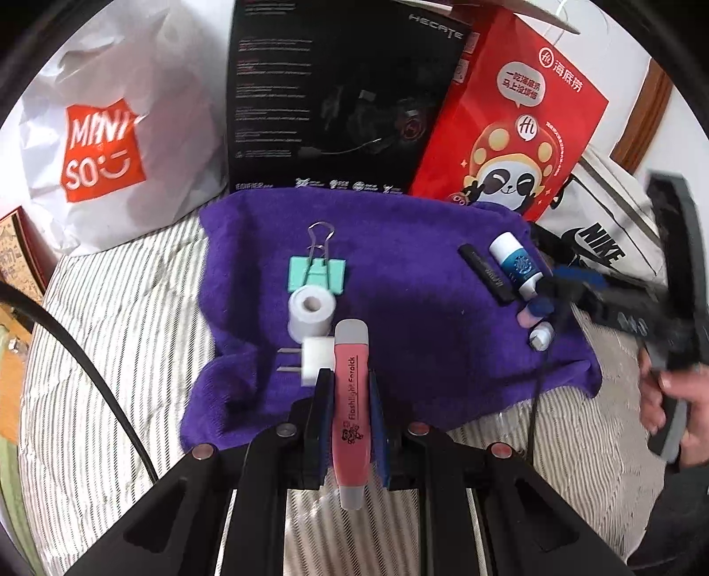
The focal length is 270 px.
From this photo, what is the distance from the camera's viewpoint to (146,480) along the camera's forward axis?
11.2 centimetres

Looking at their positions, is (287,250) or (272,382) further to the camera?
(287,250)

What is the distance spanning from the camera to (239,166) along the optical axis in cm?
23.2

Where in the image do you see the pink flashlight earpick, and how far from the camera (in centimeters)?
(351,399), 11.2 centimeters

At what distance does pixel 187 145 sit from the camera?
17.3 centimetres

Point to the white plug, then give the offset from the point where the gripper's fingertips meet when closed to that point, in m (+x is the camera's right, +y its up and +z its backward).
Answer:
[316,358], offset (-0.019, 0.005, -0.025)

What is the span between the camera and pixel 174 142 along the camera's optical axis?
0.156 m

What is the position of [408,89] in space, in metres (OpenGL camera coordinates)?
(0.055, 0.206, -0.191)

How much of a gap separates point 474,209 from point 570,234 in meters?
0.211

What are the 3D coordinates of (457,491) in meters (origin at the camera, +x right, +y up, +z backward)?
(0.026, -0.044, -0.051)

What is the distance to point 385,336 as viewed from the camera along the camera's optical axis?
20.2 cm

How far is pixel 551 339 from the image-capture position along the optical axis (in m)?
0.214

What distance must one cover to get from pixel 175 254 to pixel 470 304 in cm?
28.1

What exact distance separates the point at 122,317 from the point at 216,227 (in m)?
0.113

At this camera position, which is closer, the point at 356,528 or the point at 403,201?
the point at 356,528

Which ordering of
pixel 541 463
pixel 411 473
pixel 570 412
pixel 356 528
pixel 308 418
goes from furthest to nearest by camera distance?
pixel 570 412 > pixel 541 463 > pixel 356 528 > pixel 308 418 > pixel 411 473

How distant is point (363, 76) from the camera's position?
0.580 ft

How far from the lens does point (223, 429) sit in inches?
4.54

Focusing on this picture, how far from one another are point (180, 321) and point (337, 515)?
0.578 ft
